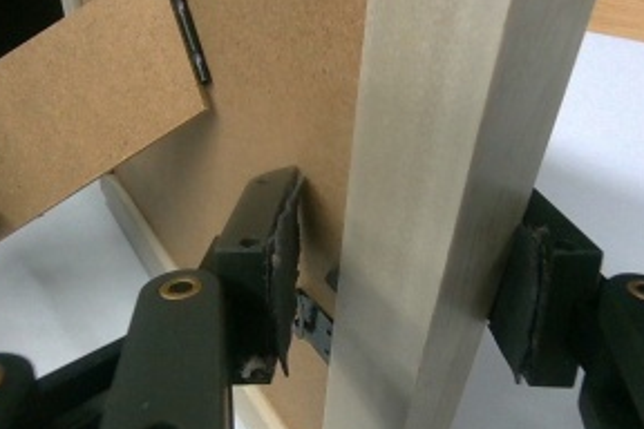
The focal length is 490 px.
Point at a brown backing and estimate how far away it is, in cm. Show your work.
Position in the image: (79, 99)
Endpoints: (4, 59), (83, 184)
Apparent size = √((83 − 4)² + (184 − 59)²) = 148 px
True size ≈ 5.2 cm
Distance from the camera = focal length × true size ÷ apparent size = 490 × 5.2 ÷ 148 = 17.2 cm
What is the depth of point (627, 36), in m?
0.31
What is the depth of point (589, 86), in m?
0.26
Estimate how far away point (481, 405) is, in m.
0.16
